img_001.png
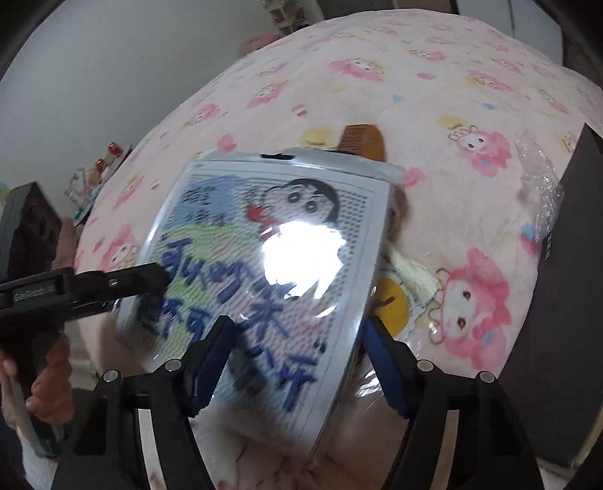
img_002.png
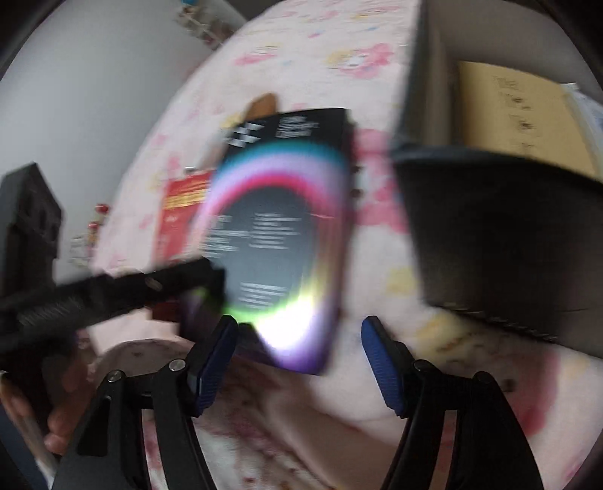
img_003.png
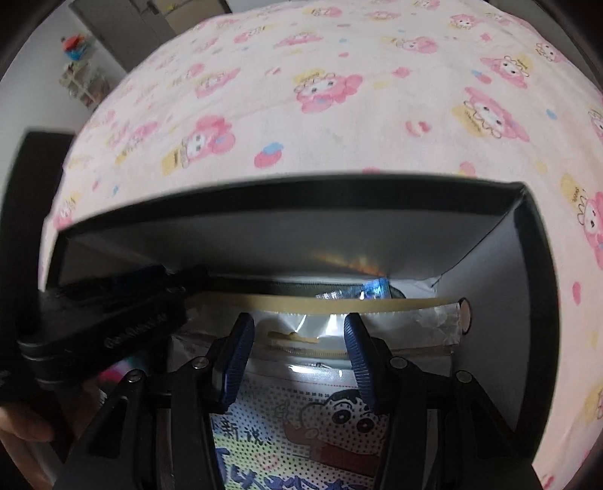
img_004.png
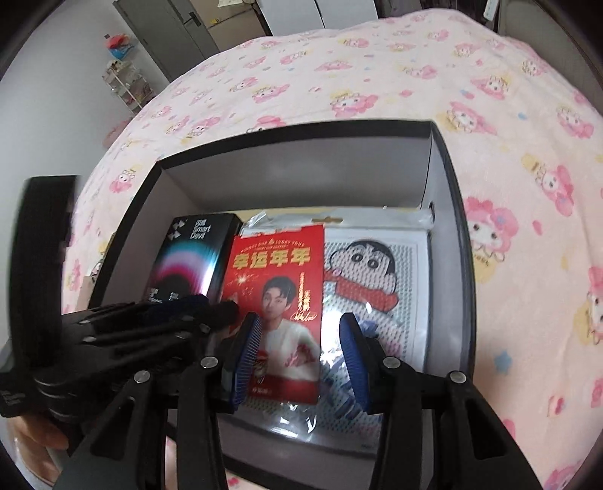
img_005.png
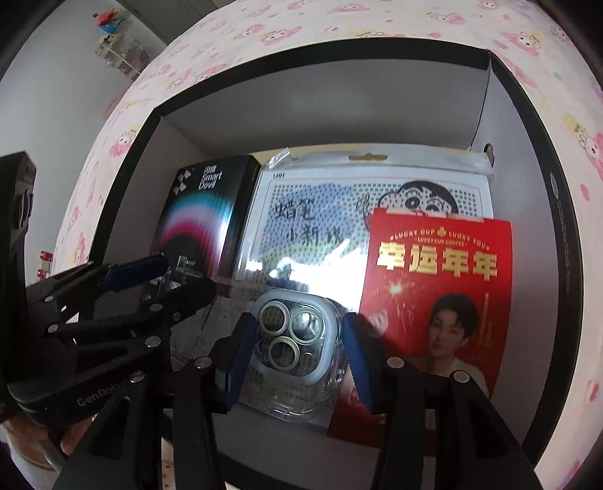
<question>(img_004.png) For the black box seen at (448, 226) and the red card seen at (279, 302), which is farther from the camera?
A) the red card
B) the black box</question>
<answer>A)</answer>
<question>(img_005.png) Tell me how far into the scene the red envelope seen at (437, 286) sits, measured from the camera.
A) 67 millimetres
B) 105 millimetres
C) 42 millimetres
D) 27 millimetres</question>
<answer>B)</answer>
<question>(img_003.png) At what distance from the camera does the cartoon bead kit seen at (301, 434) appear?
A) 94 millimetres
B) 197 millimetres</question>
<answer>A)</answer>
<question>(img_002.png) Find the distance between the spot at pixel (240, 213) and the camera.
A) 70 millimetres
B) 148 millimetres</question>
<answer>B)</answer>
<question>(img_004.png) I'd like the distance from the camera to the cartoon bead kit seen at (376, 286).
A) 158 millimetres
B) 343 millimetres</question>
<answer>A)</answer>
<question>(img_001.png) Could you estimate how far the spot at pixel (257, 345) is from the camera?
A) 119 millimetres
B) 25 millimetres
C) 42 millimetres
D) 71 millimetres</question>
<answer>A)</answer>
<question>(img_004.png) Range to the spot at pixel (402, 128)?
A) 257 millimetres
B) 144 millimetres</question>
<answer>B)</answer>
